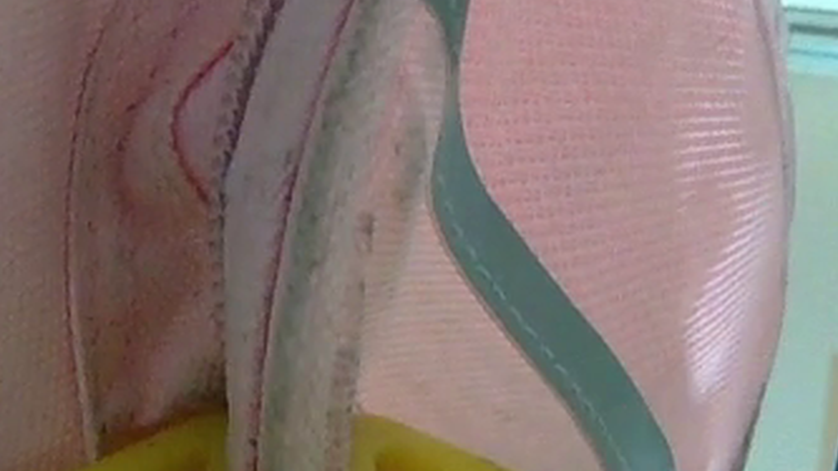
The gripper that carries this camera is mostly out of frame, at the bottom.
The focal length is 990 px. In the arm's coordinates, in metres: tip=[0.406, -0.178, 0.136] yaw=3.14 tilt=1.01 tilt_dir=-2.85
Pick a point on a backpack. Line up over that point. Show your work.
Backpack: at (310, 326)
Where the gripper would land: (124, 396)
Gap right in the image ≈ -0.014 m (as if seen from straight overhead; perspective puts the point's pixel right of the landing spot)
Gap up in the image ≈ 0.022 m
Image right, in the arm's axes = (cos(yaw), sin(yaw)) = (cos(3.14), sin(3.14)) = (-1.000, 0.002)
Image up, in the arm's axes = (-sin(yaw), cos(yaw)) = (-0.002, -1.000)
Move = gap right × image right + gap up × image up = -0.014 × (-1.000, 0.002) + 0.022 × (-0.002, -1.000) = (0.014, -0.022) m
Goal = tip + move = (0.406, -0.178) + (0.014, -0.022) = (0.420, -0.200) m
Length of the move = √(0.014² + (-0.022)²) = 0.026 m
Already lined up (within 0.02 m)? 0.026 ≥ 0.02, so no
